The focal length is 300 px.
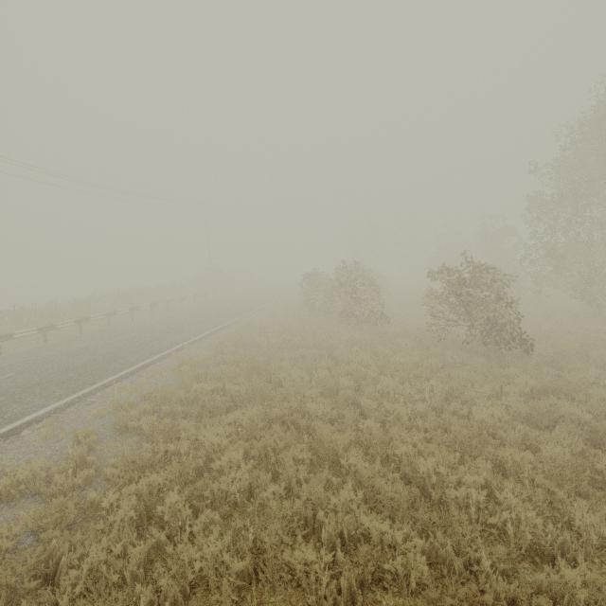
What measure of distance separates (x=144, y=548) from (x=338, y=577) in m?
2.46

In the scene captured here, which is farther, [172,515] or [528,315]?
[528,315]

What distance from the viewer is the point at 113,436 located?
6.78 m

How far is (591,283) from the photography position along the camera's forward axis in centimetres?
1517

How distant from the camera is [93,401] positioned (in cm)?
852

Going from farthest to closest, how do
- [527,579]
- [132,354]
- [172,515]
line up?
[132,354]
[172,515]
[527,579]

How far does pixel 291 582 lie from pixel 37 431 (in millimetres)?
6963

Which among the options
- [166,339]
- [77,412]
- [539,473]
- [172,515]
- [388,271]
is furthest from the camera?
[388,271]

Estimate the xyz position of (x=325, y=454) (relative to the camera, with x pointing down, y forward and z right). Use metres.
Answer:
(2.95, 5.89, 0.43)

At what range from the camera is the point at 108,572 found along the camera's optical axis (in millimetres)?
3770

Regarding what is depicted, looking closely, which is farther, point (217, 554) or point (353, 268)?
point (353, 268)

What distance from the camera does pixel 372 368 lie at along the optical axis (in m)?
9.87

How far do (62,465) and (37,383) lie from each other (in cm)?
564

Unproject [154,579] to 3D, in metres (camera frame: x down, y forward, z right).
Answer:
(3.43, 3.75, -1.83)

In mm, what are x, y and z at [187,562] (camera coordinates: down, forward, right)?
(3093, 3605, -1369)

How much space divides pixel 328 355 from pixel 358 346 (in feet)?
5.26

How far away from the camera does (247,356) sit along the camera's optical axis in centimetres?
1095

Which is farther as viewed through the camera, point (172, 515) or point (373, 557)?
point (172, 515)

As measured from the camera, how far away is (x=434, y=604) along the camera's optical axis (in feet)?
11.2

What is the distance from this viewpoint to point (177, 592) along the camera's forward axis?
3.40m

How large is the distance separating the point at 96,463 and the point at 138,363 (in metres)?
6.17
